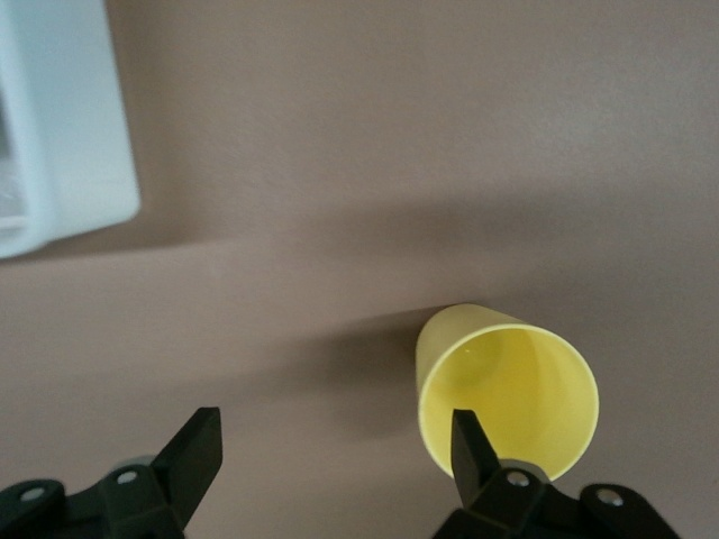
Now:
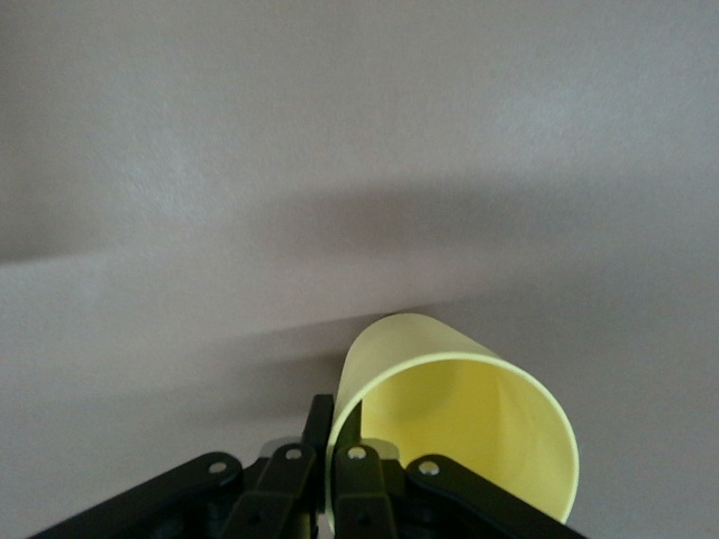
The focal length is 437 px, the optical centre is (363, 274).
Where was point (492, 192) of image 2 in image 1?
[530, 194]
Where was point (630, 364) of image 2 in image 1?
[644, 336]
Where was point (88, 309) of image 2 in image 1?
[214, 284]
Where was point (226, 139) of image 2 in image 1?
[323, 153]
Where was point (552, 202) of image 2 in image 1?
[578, 202]
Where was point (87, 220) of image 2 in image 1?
[216, 215]
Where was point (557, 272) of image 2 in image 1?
[583, 258]
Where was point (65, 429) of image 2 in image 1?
[193, 378]
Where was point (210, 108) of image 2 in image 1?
[311, 129]
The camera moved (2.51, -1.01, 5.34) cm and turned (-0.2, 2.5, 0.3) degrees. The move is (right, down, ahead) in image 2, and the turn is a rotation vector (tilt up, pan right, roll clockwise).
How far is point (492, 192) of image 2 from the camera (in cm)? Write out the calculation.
Match in image 1: (530, 194)
Lens distortion: small
Corrected for the turn = (530, 194) rotated by (0.2, -2.5, -0.3) degrees = (508, 193)
Disparity in x = 508 - 492 = 16 px
Pixels from centre = 508 - 363 = 145 px
Depth = (focal length * move right - pixels from centre * move ahead) / disparity = (437 * 2.51 - 145 * 5.34) / 16 = (1096.87 - 774.3) / 16 = 322.57 / 16 = 20.2 cm
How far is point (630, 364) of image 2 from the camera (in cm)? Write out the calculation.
Match in image 1: (644, 336)
Lens distortion: small
Corrected for the turn = (644, 336) rotated by (0.2, -2.5, -0.3) degrees = (618, 331)
Disparity in y = 331 - 364 = -33 px
Pixels from centre = 331 - 274 = 57 px
Depth = (focal length * move down - pixels from centre * move ahead) / disparity = (437 * (-1.01) - 57 * 5.34) / (-33) = (-441.37 - 304.38) / (-33) = -745.75 / (-33) = 22.6 cm
